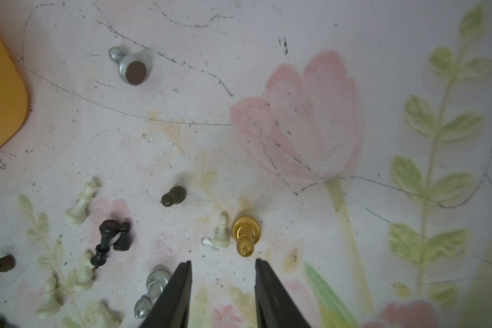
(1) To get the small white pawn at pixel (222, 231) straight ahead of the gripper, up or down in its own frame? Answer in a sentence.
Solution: To aim directly at the small white pawn at pixel (222, 231), the end effector must shift, in its own frame, down.
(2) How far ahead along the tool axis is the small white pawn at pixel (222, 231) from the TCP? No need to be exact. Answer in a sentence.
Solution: To be level with the small white pawn at pixel (222, 231), the gripper must still advance 6 centimetres.
